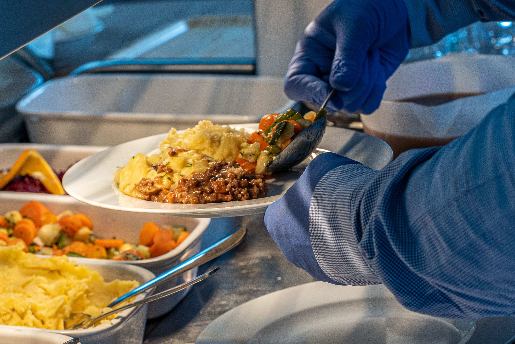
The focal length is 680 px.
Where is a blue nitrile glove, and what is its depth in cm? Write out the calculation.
Location: (297, 215)
Endpoints: (290, 261), (318, 156)
Apparent size = √((318 − 290)² + (261 − 156)²) = 109 px
Actual size ≈ 8.1 cm
Distance from the camera = focal length × actual size ÷ apparent size = 680 × 8.1 ÷ 109 = 50.5 cm
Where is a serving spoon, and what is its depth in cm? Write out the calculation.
Location: (92, 320)
Endpoints: (66, 327), (219, 268)
Apparent size = √((219 − 66)² + (327 − 268)²) = 164 px
Actual size ≈ 14.7 cm
Distance from the camera = focal length × actual size ÷ apparent size = 680 × 14.7 ÷ 164 = 61.0 cm
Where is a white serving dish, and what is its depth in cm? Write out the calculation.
Location: (109, 195)
Endpoints: (65, 187), (390, 157)
Apparent size = √((390 − 65)² + (187 − 157)²) = 326 px
Actual size ≈ 28.8 cm
Distance from the camera = focal length × actual size ÷ apparent size = 680 × 28.8 ÷ 326 = 60.1 cm
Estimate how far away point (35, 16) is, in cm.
44.2
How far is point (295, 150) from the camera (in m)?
0.592
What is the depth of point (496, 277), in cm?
42.8
